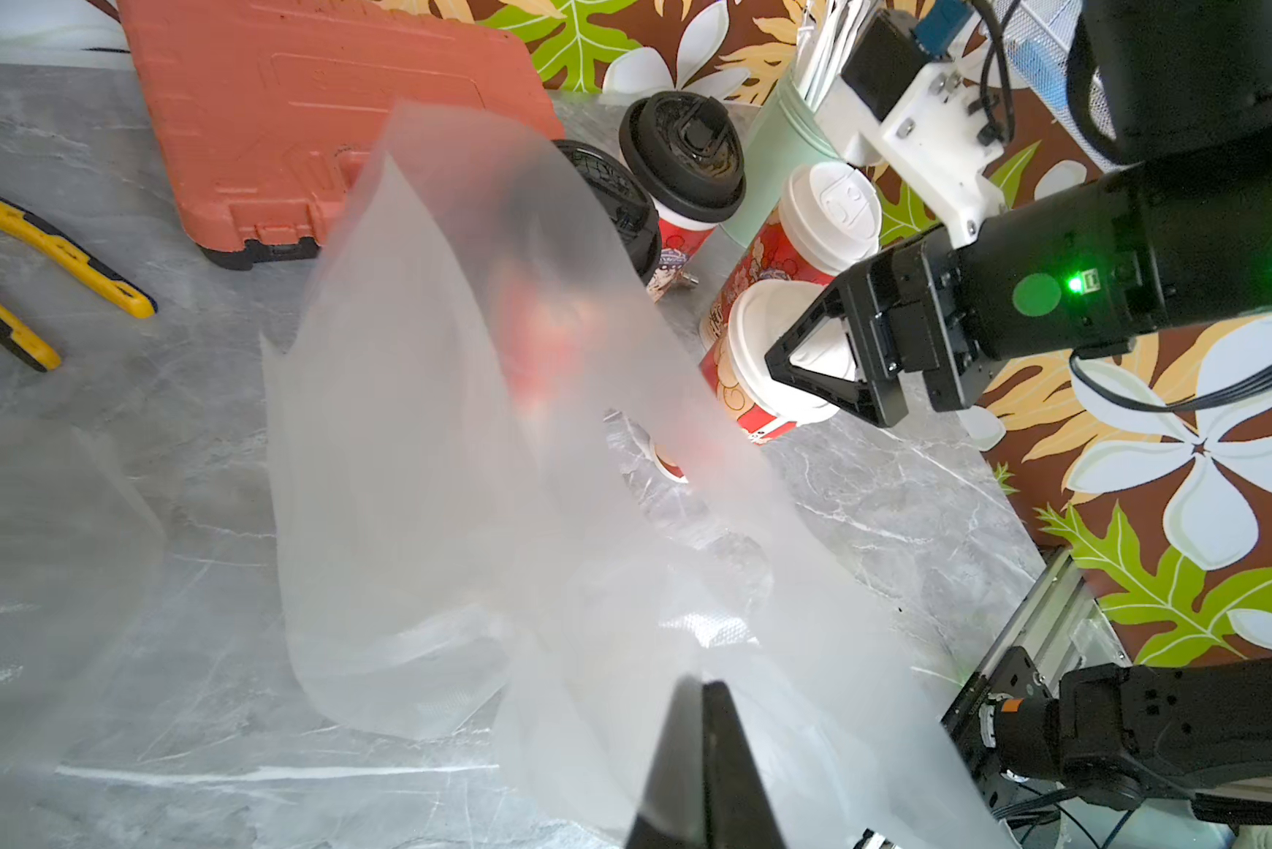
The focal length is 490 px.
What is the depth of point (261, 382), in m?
0.307
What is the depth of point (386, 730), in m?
0.274
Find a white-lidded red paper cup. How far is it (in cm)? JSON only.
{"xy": [820, 229], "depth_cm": 35.4}
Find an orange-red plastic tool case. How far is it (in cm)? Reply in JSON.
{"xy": [275, 83], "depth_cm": 32.3}
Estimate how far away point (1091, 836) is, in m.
0.506
